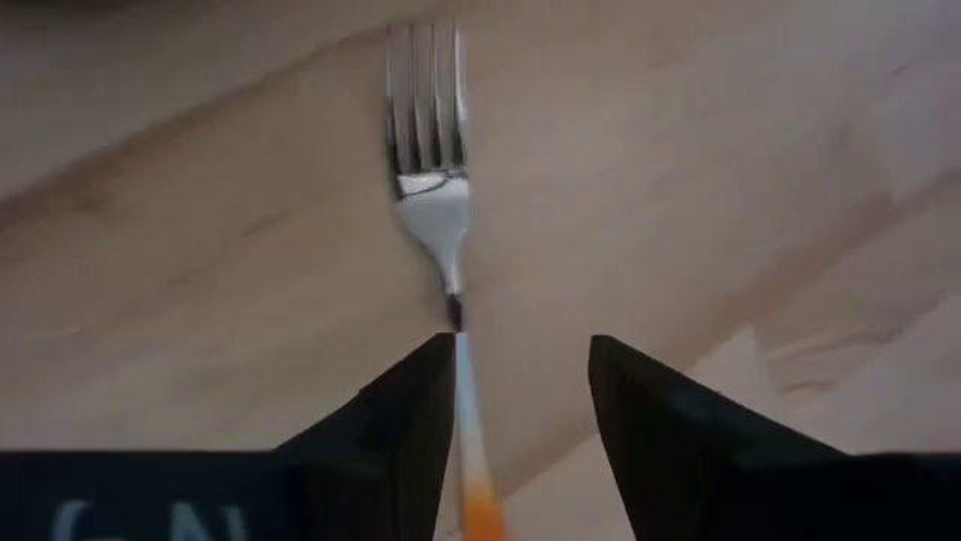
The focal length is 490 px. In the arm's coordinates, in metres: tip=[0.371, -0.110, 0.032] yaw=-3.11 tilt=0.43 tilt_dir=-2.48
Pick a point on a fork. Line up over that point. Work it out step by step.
Fork: at (428, 151)
Where the gripper would land: (473, 326)
Gap right in the picture: about -0.013 m
Gap up in the picture: about 0.050 m
Picture right, in the arm's axes = (cos(yaw), sin(yaw)) = (cos(-3.11), sin(-3.11)) = (-1.000, -0.032)
Picture up, in the arm's axes = (-sin(yaw), cos(yaw)) = (0.032, -1.000)
Move = gap right * picture right + gap up * picture up = -0.013 * (-1.000, -0.032) + 0.050 * (0.032, -1.000) = (0.015, -0.050) m
New position = tip + move = (0.371, -0.110) + (0.015, -0.050) = (0.386, -0.160) m
Length of the move = sqrt(0.015^2 + (-0.050)^2) = 0.052 m
Lined up to begin with (within 0.02 m)? 0.052 >= 0.02, so no
